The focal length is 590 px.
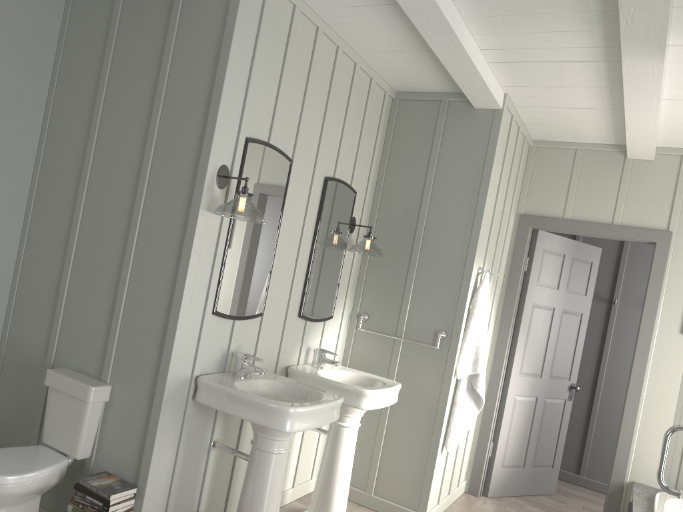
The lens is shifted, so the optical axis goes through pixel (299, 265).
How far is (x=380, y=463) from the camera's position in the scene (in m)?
3.87

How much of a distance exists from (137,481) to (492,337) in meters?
3.00

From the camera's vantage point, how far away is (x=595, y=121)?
3.87 meters

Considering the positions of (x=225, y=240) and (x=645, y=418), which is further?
(x=645, y=418)

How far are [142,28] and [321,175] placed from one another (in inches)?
47.8

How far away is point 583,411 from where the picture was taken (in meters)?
5.39

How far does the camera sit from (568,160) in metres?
4.44

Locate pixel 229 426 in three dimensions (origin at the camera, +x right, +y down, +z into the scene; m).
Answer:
(-0.36, 0.83, 3.02)

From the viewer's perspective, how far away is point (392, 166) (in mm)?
4032

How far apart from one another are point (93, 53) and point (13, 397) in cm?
182

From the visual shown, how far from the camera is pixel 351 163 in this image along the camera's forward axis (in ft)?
12.1

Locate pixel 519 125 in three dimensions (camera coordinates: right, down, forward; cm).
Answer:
(154, -98, 412)

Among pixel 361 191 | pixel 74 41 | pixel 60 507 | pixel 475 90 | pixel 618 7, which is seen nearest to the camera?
pixel 618 7

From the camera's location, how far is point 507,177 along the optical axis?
4.12m

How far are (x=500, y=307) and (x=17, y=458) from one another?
3473 millimetres

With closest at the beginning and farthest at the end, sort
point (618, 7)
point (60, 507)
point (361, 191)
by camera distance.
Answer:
point (618, 7), point (60, 507), point (361, 191)

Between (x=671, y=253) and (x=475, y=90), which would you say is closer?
(x=475, y=90)

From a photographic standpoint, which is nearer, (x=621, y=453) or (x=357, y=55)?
(x=357, y=55)

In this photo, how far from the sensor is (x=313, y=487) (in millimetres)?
3969

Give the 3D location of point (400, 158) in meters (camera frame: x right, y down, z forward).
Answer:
(0.68, -0.73, 4.01)

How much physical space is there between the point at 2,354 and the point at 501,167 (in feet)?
10.6

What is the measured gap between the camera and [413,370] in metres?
3.82

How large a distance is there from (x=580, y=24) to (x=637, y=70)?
390mm
